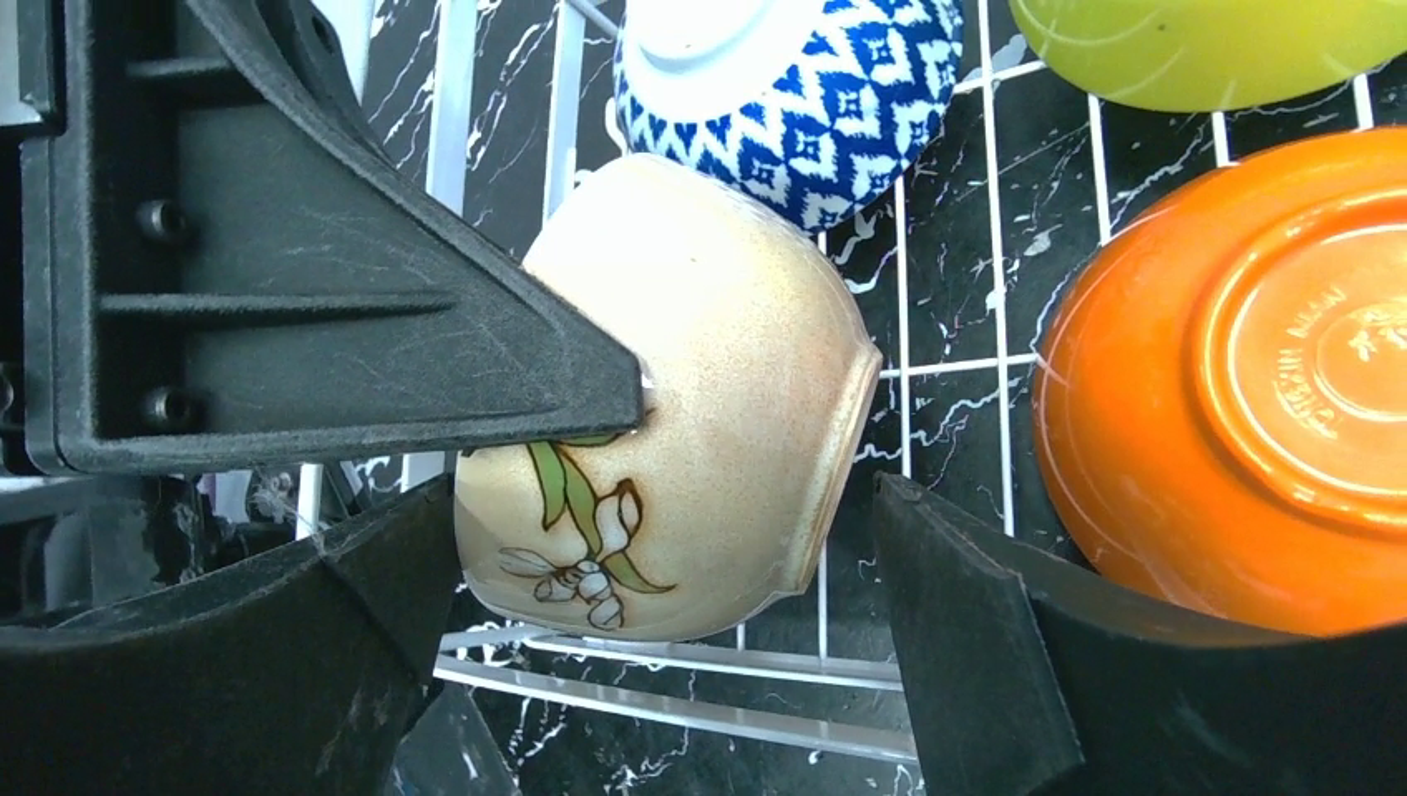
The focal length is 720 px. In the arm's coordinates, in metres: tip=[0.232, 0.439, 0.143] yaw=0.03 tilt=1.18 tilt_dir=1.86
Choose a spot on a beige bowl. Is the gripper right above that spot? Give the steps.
Beige bowl: at (642, 534)
Going straight down, the gripper lands at: (667, 490)
Offset right in the image ≈ 0.008 m (as if seen from straight overhead; perspective puts the point's pixel left of the landing spot)
Offset up in the image ≈ -0.010 m
Image right, in the arm's axes = (cos(yaw), sin(yaw)) = (cos(0.03), sin(0.03)) = (1.000, 0.030)
Image up, in the arm's axes = (-sin(yaw), cos(yaw)) = (-0.030, 1.000)
Move = offset right * image right + offset up * image up = 0.008 * (1.000, 0.030) + (-0.010) * (-0.030, 1.000) = (0.008, -0.010) m
New position = tip + move = (0.232, 0.439) + (0.008, -0.010) = (0.240, 0.429) m
Distance to move = sqrt(0.008^2 + (-0.010)^2) = 0.013 m
Lined up (within 0.02 m)? 0.013 < 0.02, so yes
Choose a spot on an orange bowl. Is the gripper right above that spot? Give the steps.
Orange bowl: at (1223, 368)
Going straight down, the gripper lands at: (667, 490)
Offset right in the image ≈ 0.098 m
Offset up in the image ≈ 0.015 m
Image right, in the arm's axes = (cos(yaw), sin(yaw)) = (cos(0.03), sin(0.03)) = (1.000, 0.030)
Image up, in the arm's axes = (-sin(yaw), cos(yaw)) = (-0.030, 1.000)
Move = offset right * image right + offset up * image up = 0.098 * (1.000, 0.030) + 0.015 * (-0.030, 1.000) = (0.098, 0.018) m
New position = tip + move = (0.232, 0.439) + (0.098, 0.018) = (0.330, 0.457) m
Distance to move = sqrt(0.098^2 + 0.018^2) = 0.100 m
Lined up (within 0.02 m)? 0.100 >= 0.02, so no
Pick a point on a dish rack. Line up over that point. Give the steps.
Dish rack: at (823, 670)
Going straight down, the gripper lands at: (667, 490)
Offset right in the image ≈ -0.020 m (as if seen from straight overhead; perspective puts the point's pixel right of the landing spot)
Offset up in the image ≈ -0.050 m
Image right, in the arm's axes = (cos(yaw), sin(yaw)) = (cos(0.03), sin(0.03)) = (1.000, 0.030)
Image up, in the arm's axes = (-sin(yaw), cos(yaw)) = (-0.030, 1.000)
Move = offset right * image right + offset up * image up = -0.020 * (1.000, 0.030) + (-0.050) * (-0.030, 1.000) = (-0.018, -0.051) m
New position = tip + move = (0.232, 0.439) + (-0.018, -0.051) = (0.214, 0.388) m
Distance to move = sqrt((-0.018)^2 + (-0.051)^2) = 0.054 m
Lined up already (within 0.02 m)? 0.054 >= 0.02, so no
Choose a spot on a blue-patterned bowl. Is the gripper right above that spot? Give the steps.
Blue-patterned bowl: at (783, 92)
Going straight down, the gripper lands at: (667, 490)
Offset right in the image ≈ 0.015 m
Offset up in the image ≈ 0.109 m
Image right, in the arm's axes = (cos(yaw), sin(yaw)) = (cos(0.03), sin(0.03)) = (1.000, 0.030)
Image up, in the arm's axes = (-sin(yaw), cos(yaw)) = (-0.030, 1.000)
Move = offset right * image right + offset up * image up = 0.015 * (1.000, 0.030) + 0.109 * (-0.030, 1.000) = (0.012, 0.109) m
New position = tip + move = (0.232, 0.439) + (0.012, 0.109) = (0.244, 0.548) m
Distance to move = sqrt(0.012^2 + 0.109^2) = 0.110 m
Lined up (within 0.02 m)? 0.110 >= 0.02, so no
